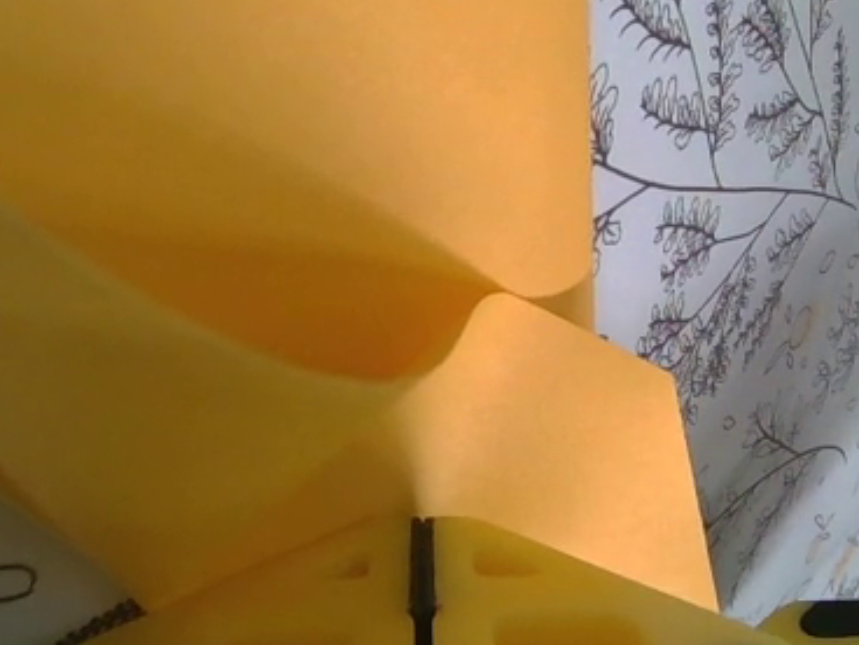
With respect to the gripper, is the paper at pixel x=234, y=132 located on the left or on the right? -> From what I can see, left.
